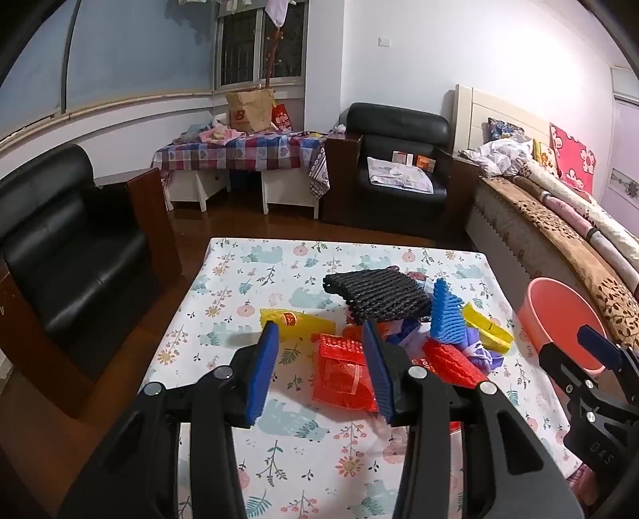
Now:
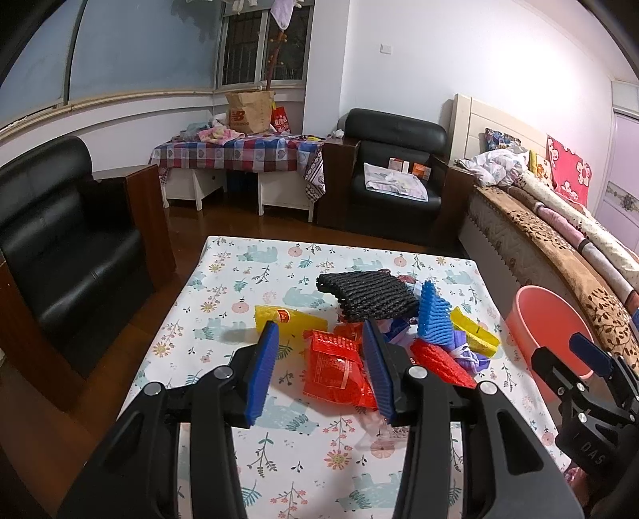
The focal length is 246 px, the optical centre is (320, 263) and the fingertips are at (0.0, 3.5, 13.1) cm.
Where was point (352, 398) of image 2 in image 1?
[364, 403]
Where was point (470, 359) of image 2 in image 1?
[483, 357]
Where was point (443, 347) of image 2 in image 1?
[456, 346]
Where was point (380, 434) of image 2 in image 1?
[393, 439]
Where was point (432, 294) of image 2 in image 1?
[445, 292]
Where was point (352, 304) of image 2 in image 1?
[360, 306]
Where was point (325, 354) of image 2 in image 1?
[334, 359]
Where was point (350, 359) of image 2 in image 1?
[360, 363]
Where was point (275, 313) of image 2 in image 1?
[281, 317]
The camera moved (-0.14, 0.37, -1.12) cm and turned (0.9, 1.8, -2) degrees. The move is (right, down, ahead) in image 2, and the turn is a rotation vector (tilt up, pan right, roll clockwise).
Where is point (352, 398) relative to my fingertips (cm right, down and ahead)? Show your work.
Same point in image 1: (364, 403)
Lens distortion: too large to triangulate
Depth by eye ≈ 19.2 cm
Right of the camera ≈ 2.9 cm
Down from the camera ≈ 11.9 cm
Offset = (right, down, depth) − fingertips = (2.9, 11.9, 19.2) − (0.0, 3.5, 13.1) = (2.9, 8.4, 6.1) cm
Between the fingers? no
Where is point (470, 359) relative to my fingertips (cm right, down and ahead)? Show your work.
Same point in image 1: (483, 357)
Lens distortion: too large to triangulate
Depth by eye ≈ 22.9 cm
Right of the camera ≈ 17.3 cm
Down from the camera ≈ 11.1 cm
Offset = (right, down, depth) − fingertips = (17.3, 11.1, 22.9) − (0.0, 3.5, 13.1) = (17.3, 7.6, 9.8) cm
Between the fingers? no
